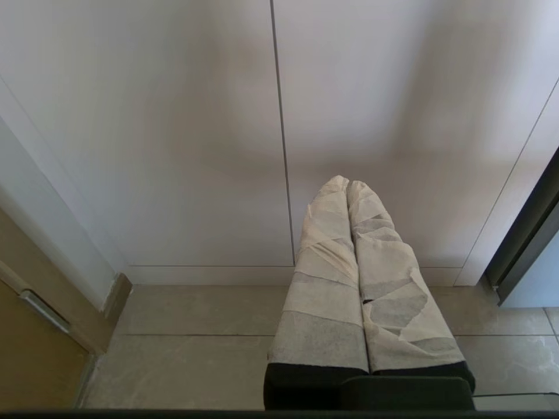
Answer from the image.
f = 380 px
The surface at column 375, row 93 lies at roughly 63.7 cm from the camera.
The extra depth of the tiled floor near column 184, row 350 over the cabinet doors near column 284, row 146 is 29.7 cm.
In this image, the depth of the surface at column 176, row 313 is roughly 110.4 cm.
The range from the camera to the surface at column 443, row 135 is 69.3 cm.
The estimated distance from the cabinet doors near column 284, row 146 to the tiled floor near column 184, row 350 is 62.9 cm.
